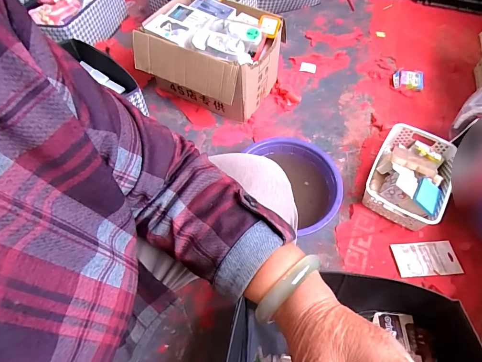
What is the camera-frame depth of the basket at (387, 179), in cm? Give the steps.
Opposite edges: (430, 133), (394, 223)
Physical span across the view ≈ 28.1 cm
Apparent span = √((430 − 394)² + (223 − 133)²) = 97 px
Focal length ≈ 300 px
Depth = focal length × physical span ÷ apparent span = 300 × 28.1 ÷ 97 = 86.9 cm
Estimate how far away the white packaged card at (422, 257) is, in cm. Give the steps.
Opposite edges: (394, 261), (456, 257)
Physical span across the view ≈ 16.1 cm
Apparent span = √((456 − 394)² + (261 − 257)²) = 62 px
Depth = focal length × physical span ÷ apparent span = 300 × 16.1 ÷ 62 = 77.9 cm
